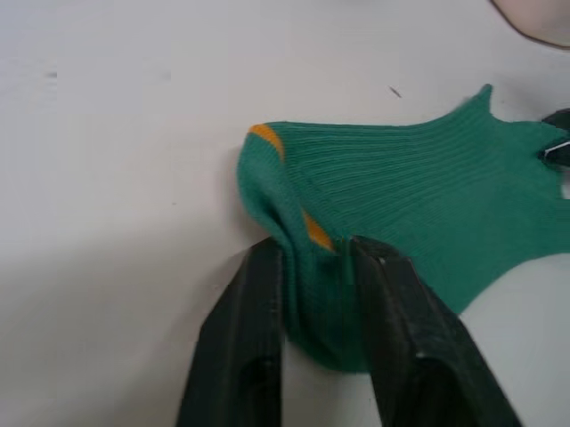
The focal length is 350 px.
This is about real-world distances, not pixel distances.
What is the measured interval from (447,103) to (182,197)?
0.563 ft

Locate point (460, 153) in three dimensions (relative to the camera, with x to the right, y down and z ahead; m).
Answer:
(0.083, -0.028, 0.166)

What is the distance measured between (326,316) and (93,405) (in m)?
0.06

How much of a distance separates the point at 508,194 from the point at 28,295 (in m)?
0.19

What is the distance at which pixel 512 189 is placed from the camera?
17.6 centimetres

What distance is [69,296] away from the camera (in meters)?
0.08

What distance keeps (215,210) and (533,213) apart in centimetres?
16.2

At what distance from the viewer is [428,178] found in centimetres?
14.5

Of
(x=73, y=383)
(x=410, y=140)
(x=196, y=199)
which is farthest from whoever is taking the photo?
(x=410, y=140)

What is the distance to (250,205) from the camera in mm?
90

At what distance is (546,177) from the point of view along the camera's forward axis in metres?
0.20

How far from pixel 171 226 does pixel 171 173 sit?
0.02m

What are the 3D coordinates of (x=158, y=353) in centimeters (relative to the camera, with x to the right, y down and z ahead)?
(-3.0, 3.3, 8.1)

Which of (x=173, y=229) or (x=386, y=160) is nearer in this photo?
(x=173, y=229)

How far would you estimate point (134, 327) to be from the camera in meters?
0.08

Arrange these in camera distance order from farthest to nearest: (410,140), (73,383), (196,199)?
(410,140), (196,199), (73,383)

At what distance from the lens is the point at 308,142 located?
113mm

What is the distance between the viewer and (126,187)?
94mm

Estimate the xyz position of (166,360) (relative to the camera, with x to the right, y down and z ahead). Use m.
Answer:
(-0.028, 0.035, 0.081)

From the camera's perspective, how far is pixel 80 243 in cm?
8.4

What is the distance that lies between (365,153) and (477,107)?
0.354ft

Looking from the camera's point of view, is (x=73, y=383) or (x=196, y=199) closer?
(x=73, y=383)

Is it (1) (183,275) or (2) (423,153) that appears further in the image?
(2) (423,153)
